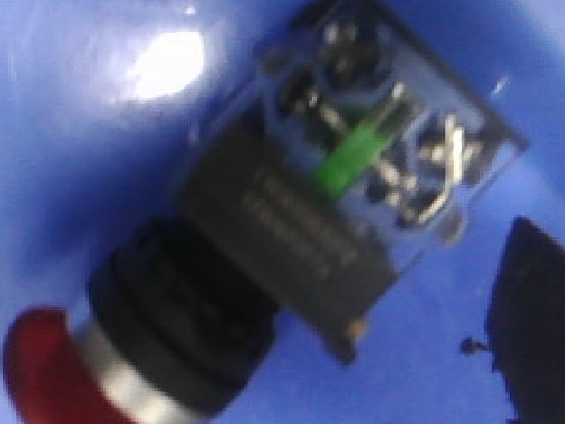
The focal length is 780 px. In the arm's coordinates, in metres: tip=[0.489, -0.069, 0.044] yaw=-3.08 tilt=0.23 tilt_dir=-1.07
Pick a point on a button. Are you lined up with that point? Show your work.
Button: at (236, 290)
Going straight down, the gripper lands at: (216, 335)
Gap right in the picture ~ 0.004 m
Gap up in the picture ~ 0.011 m
Picture right, in the arm's axes = (cos(yaw), sin(yaw)) = (cos(-3.08), sin(-3.08)) = (-0.998, -0.062)
Picture up, in the arm's axes = (-sin(yaw), cos(yaw)) = (0.062, -0.998)
Move = gap right * picture right + gap up * picture up = 0.004 * (-0.998, -0.062) + 0.011 * (0.062, -0.998) = (-0.003, -0.011) m
Target = tip + move = (0.489, -0.069) + (-0.003, -0.011) = (0.486, -0.080) m
Length of the move = sqrt((-0.003)**2 + (-0.011)**2) = 0.011 m
Lined up (within 0.02 m)? 0.011 < 0.02, so yes
